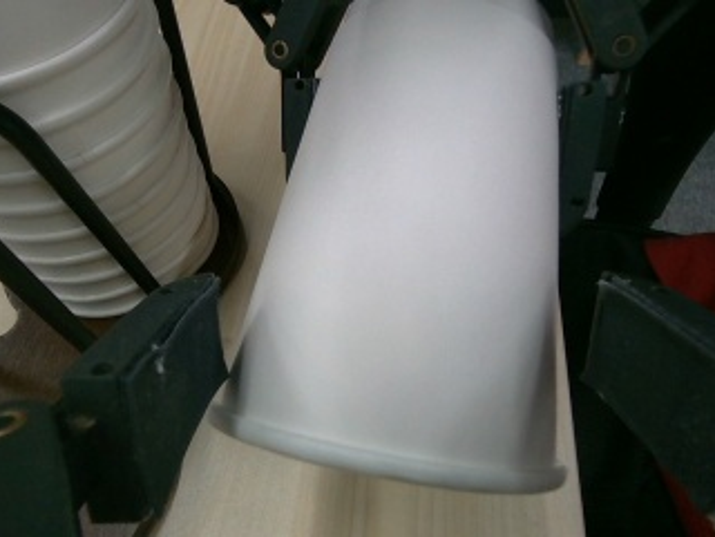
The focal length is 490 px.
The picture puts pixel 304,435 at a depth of 7.7 cm.
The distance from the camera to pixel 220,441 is 18.9 cm.
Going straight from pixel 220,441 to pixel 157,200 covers 9.6 cm.
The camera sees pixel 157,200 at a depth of 17.2 cm.
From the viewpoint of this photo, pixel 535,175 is 10.8 cm away.
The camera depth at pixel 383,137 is 9.2 cm.
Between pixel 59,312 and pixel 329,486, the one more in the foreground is pixel 59,312.
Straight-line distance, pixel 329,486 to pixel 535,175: 13.7 cm.
